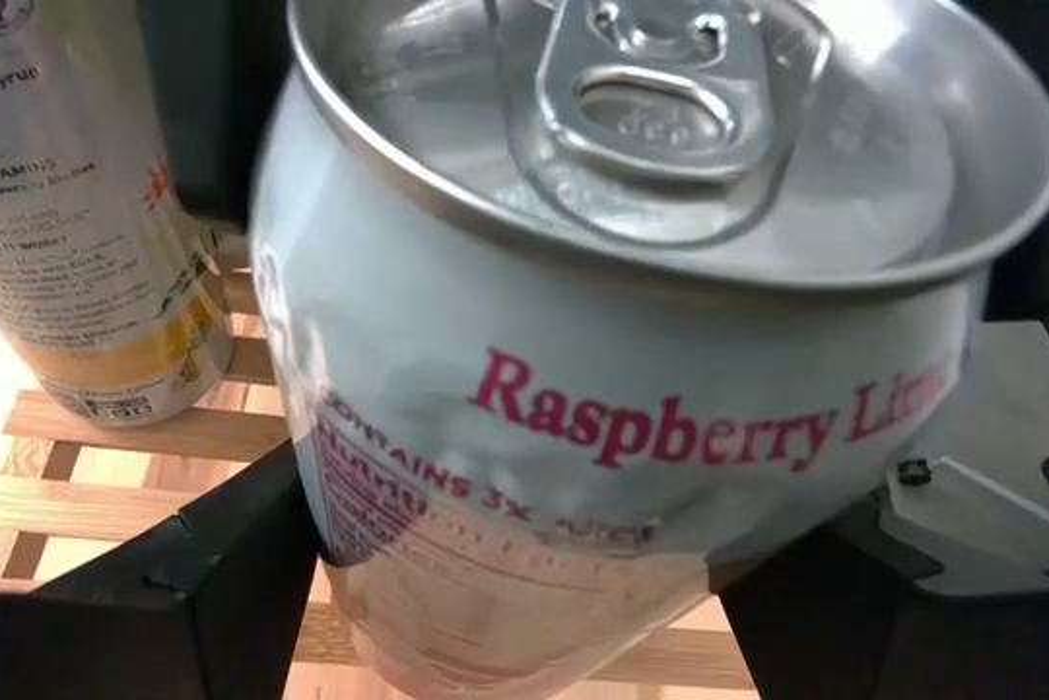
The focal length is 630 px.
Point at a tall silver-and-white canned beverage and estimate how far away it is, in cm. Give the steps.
Location: (638, 220)
Edges: (272, 350), (966, 350)
Apparent span = 966 - 272 = 694 px
Real span: about 6.6 cm
Depth = focal length * real span / apparent span = 630 * 6.6 / 694 = 6.0 cm
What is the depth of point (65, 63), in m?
0.098
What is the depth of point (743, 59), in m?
0.066
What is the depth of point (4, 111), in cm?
9.8
